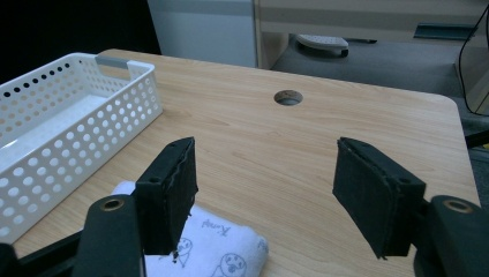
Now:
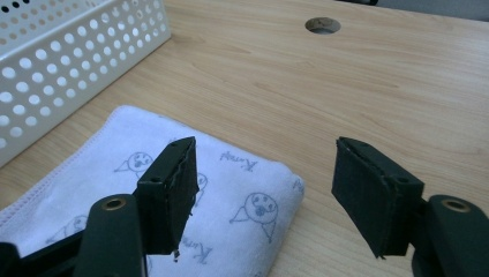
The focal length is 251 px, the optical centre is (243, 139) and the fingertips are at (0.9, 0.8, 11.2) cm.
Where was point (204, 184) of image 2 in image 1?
[189, 248]
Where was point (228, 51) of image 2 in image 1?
[211, 124]
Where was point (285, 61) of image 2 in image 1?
[257, 131]
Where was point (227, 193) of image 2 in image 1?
[207, 255]
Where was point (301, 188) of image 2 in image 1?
[265, 247]
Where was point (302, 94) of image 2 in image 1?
[271, 160]
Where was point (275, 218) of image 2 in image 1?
[244, 273]
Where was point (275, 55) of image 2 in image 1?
[249, 126]
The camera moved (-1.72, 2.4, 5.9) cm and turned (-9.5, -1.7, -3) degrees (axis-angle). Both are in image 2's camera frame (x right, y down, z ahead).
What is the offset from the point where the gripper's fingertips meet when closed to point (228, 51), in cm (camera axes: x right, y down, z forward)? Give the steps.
In image 1: (211, 124)
Lens distortion: small
Without the rotation = (211, 124) rotated by (9.5, 1.7, 3) degrees = (220, 80)
Parallax in y = 80 − 51 = 29 px
Pixels from centre = 80 − 139 = -59 px
Depth = (focal length × move down − pixels from centre × move ahead) / parallax = (251 × 2.4 − (-59) × 5.9) / 29 = (602.4 − (-348.1)) / 29 = 950.5 / 29 = 32.8 cm
Right of the camera = (x − centre x) × depth / focal length = (228 − 243) × 32.8 / 251 = -2.0 cm
Down from the camera = (y − centre y) × depth / focal length = (51 − 139) × 32.8 / 251 = -11.5 cm
Offset = (right, down, depth) − fingertips = (-2.0, -11.5, 32.8) − (0.9, 0.8, 11.2) = (-2.9, -12.3, 21.6) cm
Would the fingertips close on that exact spot? no
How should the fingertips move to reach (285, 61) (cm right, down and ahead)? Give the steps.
In image 1: (257, 131)
Lens distortion: small
Without the rotation = (257, 131) rotated by (9.5, 1.7, 3) degrees = (266, 90)
Parallax in y = 90 − 61 = 29 px
Pixels from centre = 90 − 139 = -49 px
Depth = (focal length × move down − pixels from centre × move ahead) / parallax = (251 × 2.4 − (-49) × 5.9) / 29 = (602.4 − (-289.1)) / 29 = 891.5 / 29 = 30.7 cm
Right of the camera = (x − centre x) × depth / focal length = (285 − 243) × 30.7 / 251 = 5.1 cm
Down from the camera = (y − centre y) × depth / focal length = (61 − 139) × 30.7 / 251 = -9.5 cm
Offset = (right, down, depth) − fingertips = (5.1, -9.5, 30.7) − (0.9, 0.8, 11.2) = (4.2, -10.3, 19.5) cm
Would the fingertips close on that exact spot? no
